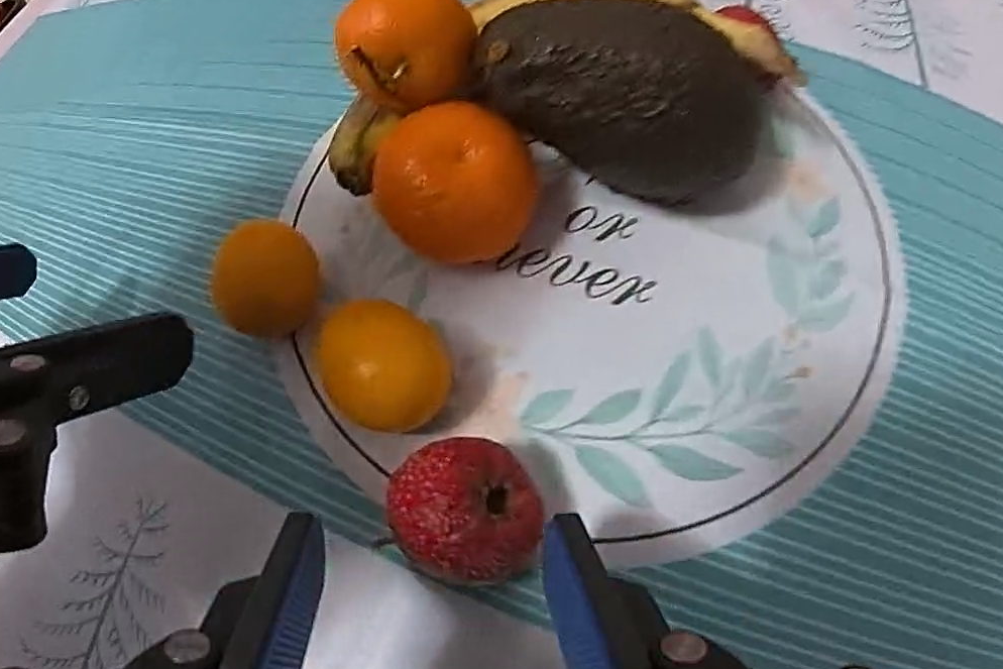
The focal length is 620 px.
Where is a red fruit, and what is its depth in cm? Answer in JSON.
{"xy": [460, 504], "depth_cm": 12.5}
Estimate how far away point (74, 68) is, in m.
0.31
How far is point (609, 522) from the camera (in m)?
0.14
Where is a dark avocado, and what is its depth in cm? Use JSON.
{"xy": [645, 99], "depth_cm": 13.3}
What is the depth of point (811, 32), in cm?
18.9
